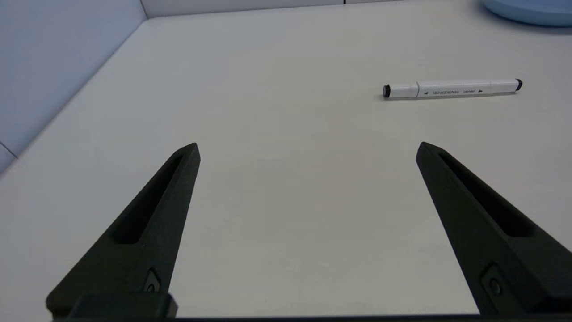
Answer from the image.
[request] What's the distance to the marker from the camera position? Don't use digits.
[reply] thirty-three centimetres
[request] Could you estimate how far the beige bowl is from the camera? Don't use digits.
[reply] beige bowl not visible
